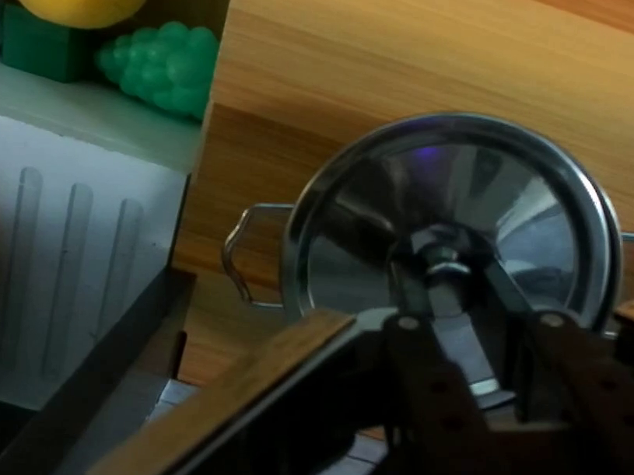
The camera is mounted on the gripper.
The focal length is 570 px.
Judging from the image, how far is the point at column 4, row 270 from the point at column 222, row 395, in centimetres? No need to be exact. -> around 16 centimetres
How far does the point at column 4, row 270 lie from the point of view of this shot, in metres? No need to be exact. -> around 0.23 metres
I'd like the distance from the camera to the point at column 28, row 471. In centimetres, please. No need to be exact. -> around 13 centimetres
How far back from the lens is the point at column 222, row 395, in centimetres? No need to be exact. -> around 10 centimetres
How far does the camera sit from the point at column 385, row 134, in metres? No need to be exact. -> around 0.17 metres
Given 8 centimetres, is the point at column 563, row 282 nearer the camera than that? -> no
